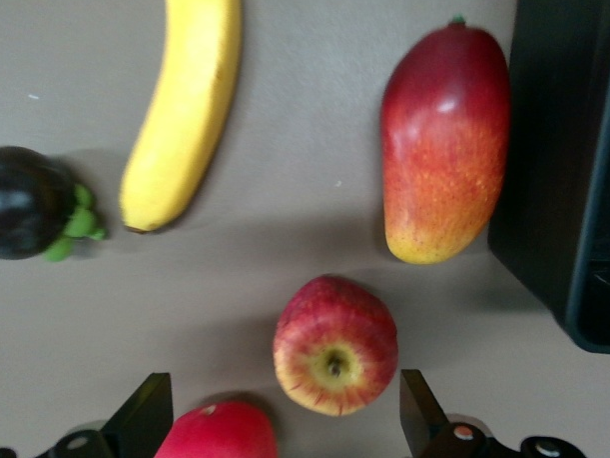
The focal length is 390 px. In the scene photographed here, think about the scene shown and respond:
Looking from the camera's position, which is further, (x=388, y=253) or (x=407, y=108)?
(x=388, y=253)

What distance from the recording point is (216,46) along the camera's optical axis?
0.635 feet

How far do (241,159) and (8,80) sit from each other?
0.481 ft

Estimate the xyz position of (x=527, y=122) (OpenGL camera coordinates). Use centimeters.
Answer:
(11.0, 5.3, -18.9)

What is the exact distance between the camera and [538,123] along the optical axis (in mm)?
175

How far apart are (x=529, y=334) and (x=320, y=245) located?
0.149m

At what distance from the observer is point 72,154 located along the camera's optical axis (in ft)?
0.794

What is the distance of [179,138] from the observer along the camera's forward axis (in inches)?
7.91

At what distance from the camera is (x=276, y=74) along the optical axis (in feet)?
0.740

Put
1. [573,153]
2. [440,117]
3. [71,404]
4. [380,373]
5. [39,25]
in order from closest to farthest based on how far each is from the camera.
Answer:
[573,153], [440,117], [380,373], [39,25], [71,404]

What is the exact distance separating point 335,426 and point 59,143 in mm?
261

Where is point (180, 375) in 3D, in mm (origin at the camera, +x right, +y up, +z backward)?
(-87, -102, -268)

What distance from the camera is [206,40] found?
192mm

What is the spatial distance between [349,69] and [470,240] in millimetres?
117

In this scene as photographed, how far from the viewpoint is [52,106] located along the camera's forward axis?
0.776ft

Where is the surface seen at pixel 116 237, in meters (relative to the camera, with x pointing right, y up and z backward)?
(-0.122, -0.005, -0.251)

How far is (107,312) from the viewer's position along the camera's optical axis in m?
0.262

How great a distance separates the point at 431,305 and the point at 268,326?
0.108m

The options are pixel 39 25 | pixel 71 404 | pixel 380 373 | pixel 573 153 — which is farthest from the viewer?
pixel 71 404

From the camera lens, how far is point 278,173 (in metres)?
0.237

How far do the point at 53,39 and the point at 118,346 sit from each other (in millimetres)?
196

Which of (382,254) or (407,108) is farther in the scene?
(382,254)
